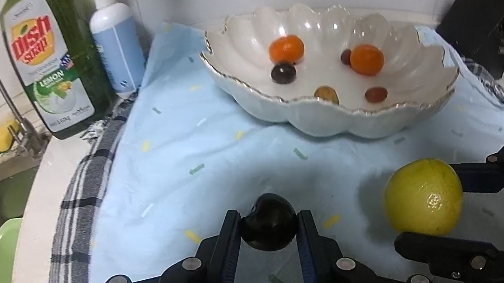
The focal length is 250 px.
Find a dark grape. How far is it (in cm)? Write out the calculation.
Pixel: (283, 73)
Edges: (270, 73), (296, 73)
Size in pixels = 296 - 270 = 26 px
Physical size ≈ 2.9 cm
Depth = focal length · physical size / size in pixels = 250 · 2.9 / 26 = 27.9 cm
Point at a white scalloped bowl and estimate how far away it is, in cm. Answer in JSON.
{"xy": [352, 121], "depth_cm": 17.0}
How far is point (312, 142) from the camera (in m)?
0.223
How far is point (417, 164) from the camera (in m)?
0.115
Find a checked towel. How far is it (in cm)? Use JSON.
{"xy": [80, 186], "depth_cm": 19.2}
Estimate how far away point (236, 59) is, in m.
0.287
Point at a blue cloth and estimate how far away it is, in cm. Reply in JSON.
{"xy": [198, 154], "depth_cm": 21.8}
